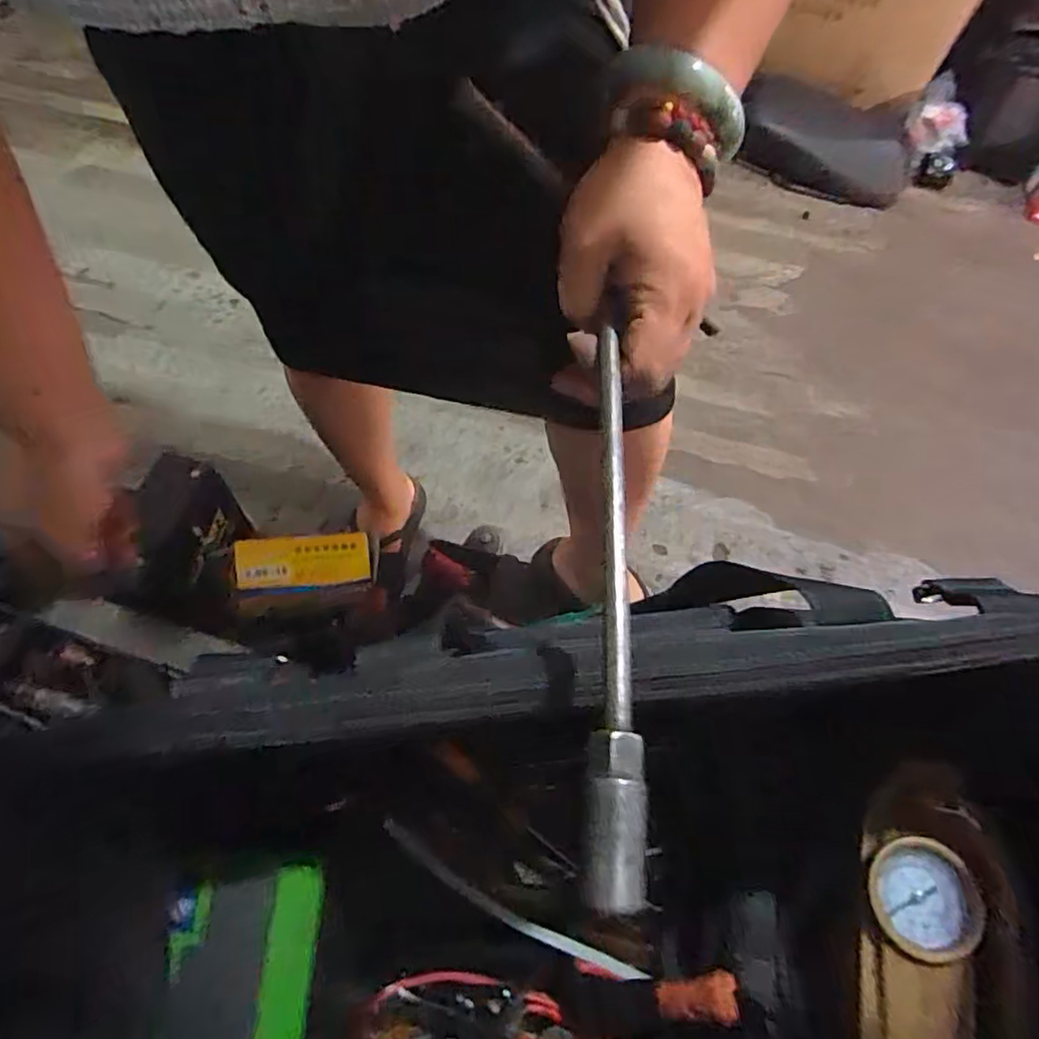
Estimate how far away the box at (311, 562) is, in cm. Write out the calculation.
Edge pixels: (233, 568), (370, 558)
Real span ≈ 16.2 cm
Span in the image = √((370 − 233)² + (568 − 558)²) = 137 px
Focal length ≈ 630 px
Distance from the camera = focal length × real span ÷ span in the image = 630 × 16.2 ÷ 137 = 74.5 cm
